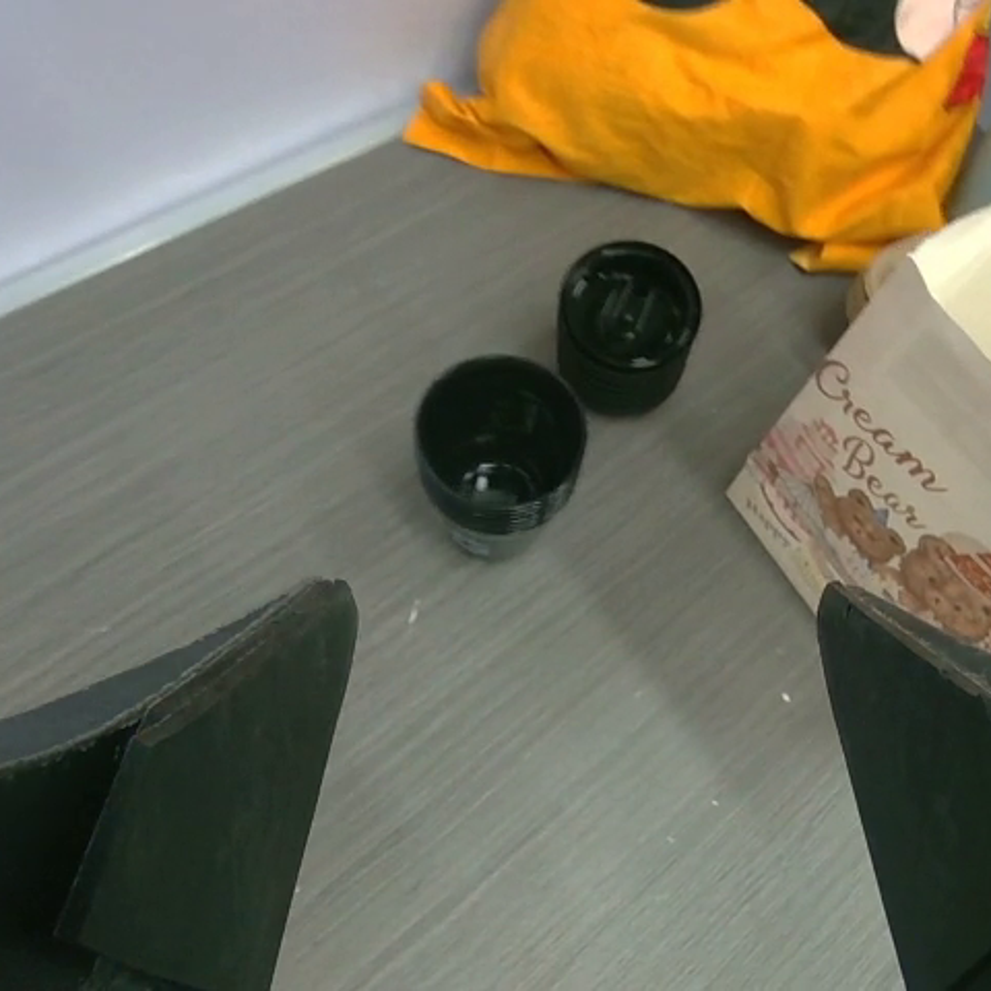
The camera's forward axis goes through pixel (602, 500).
**Question:** Could you estimate the x, y, z coordinates of the black cup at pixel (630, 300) relative to the camera? I'd like them in cm, and the axes are x right, y up, z backward.
**Answer:** (1.8, 12.8, -51.9)

